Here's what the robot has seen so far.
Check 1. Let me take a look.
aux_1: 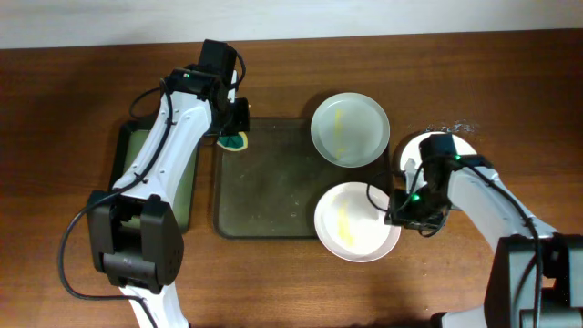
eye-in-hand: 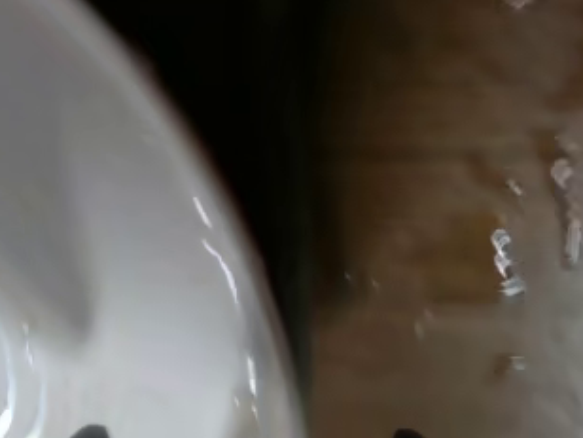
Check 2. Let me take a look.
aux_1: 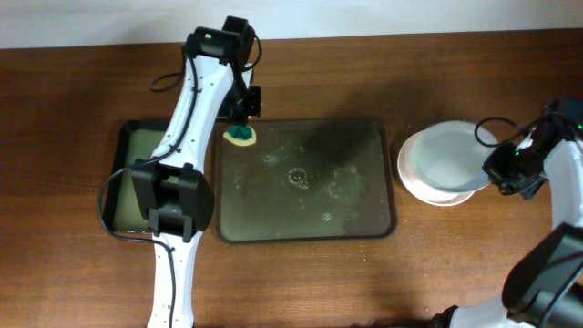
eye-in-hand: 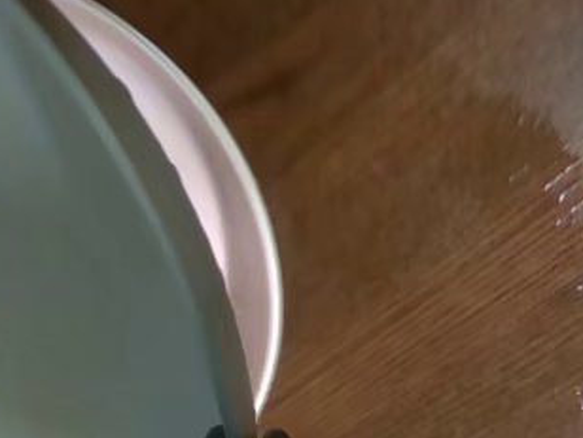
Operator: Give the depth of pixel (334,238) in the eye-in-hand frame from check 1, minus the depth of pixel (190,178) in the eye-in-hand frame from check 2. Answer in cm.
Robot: -7.2cm
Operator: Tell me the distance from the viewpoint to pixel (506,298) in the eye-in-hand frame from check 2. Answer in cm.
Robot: 18.7cm
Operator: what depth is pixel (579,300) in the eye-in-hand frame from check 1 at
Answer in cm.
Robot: 10.2cm
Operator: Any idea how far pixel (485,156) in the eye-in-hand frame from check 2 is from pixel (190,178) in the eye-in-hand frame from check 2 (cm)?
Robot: 8.4cm
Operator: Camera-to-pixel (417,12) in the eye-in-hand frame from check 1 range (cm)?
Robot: 8.7cm
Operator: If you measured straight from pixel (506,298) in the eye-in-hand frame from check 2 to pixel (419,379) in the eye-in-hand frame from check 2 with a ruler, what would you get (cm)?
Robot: 3.7cm
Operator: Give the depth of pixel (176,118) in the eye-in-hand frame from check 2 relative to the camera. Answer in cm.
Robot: 17.4cm
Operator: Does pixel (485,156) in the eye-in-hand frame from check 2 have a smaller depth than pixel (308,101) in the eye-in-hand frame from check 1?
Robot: nope
